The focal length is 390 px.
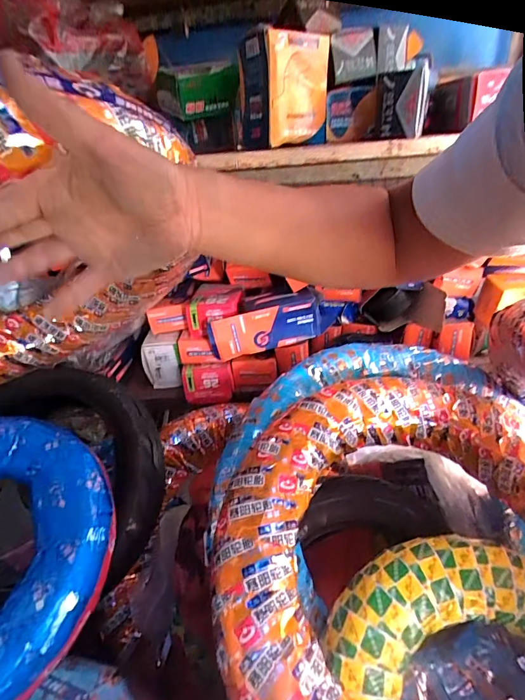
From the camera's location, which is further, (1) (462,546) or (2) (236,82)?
(2) (236,82)

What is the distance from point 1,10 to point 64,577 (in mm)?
582

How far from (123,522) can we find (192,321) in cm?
31.6

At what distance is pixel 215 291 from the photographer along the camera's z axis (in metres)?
0.68

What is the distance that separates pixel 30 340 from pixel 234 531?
1.276 feet

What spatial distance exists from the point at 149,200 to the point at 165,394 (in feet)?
1.65

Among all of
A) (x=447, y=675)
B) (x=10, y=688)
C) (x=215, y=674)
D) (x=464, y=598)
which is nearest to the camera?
(x=10, y=688)

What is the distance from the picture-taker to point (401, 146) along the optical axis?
18.76 inches

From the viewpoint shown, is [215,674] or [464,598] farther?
[215,674]

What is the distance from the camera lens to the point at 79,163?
22.6 cm

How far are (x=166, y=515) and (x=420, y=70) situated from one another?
0.74 metres

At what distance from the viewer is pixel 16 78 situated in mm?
191

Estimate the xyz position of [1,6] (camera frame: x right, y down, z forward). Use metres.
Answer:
(-0.264, -0.348, 0.398)

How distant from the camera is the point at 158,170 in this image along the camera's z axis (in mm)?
239

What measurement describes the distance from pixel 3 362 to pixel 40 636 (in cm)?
33.6

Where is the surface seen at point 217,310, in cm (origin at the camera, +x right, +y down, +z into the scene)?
(-7.3, -6.5, 64.4)

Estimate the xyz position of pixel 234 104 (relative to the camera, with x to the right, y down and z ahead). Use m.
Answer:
(-0.041, -0.366, 0.587)

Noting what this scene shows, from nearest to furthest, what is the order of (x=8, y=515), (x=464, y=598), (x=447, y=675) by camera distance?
(x=464, y=598), (x=447, y=675), (x=8, y=515)

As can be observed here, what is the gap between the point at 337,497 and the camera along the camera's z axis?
53.3 cm

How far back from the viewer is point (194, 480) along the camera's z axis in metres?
0.64

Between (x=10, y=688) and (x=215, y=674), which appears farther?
(x=215, y=674)

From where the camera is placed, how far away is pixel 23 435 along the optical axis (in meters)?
0.51

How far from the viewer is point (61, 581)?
1.307 feet
